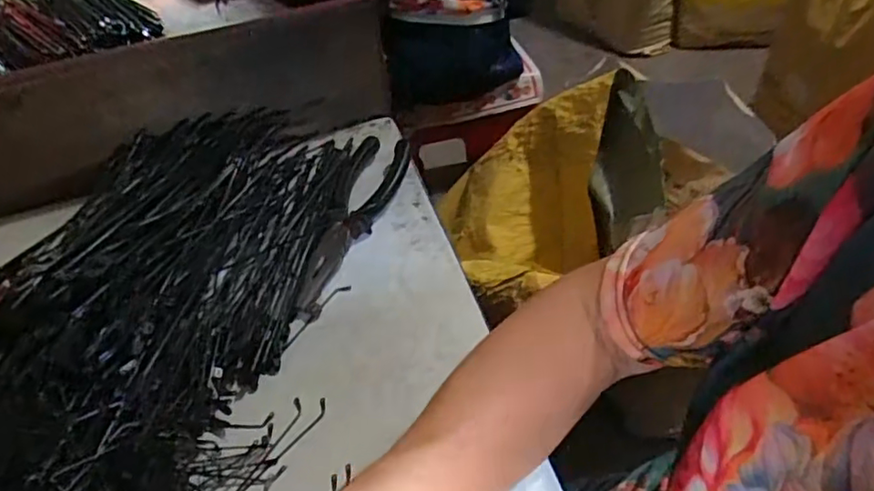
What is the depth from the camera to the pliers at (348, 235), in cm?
47.4
